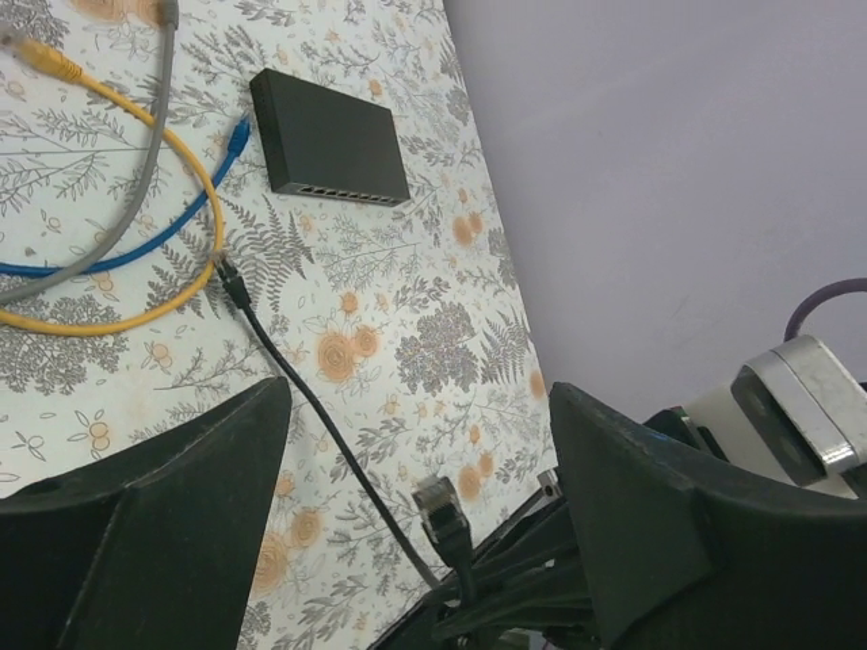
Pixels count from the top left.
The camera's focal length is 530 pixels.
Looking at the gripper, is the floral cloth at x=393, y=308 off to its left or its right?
It's left for the floral cloth at x=393, y=308.
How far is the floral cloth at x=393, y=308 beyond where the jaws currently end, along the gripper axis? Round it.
28 cm from the fingertips.
